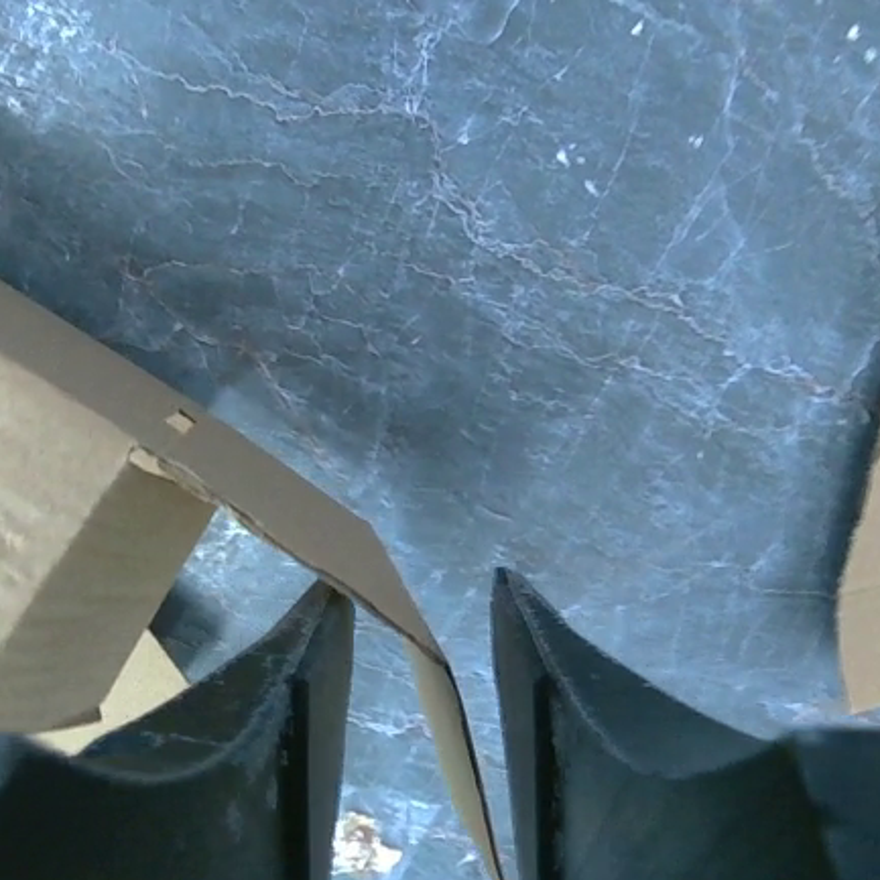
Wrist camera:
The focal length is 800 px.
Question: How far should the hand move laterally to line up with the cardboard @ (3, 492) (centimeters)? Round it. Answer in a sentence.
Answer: The horizontal offset in the image from the tool tip to the cardboard @ (3, 492) is 6 centimeters to the left.

